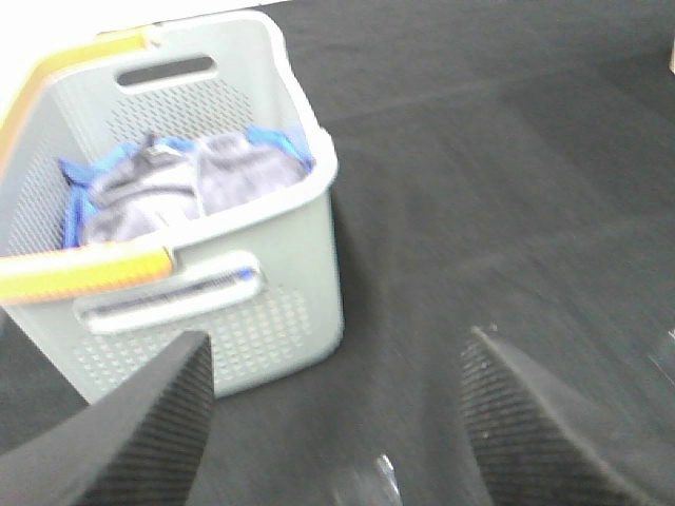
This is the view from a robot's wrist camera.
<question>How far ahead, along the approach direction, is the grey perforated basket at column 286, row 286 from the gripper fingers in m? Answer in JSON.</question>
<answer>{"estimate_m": 0.237}</answer>
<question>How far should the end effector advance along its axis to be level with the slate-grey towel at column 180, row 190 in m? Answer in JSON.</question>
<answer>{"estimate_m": 0.357}</answer>
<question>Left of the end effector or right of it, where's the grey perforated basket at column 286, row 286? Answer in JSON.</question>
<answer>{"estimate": "left"}</answer>
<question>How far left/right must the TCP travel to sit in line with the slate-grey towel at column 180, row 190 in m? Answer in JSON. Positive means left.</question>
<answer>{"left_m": 0.136}</answer>
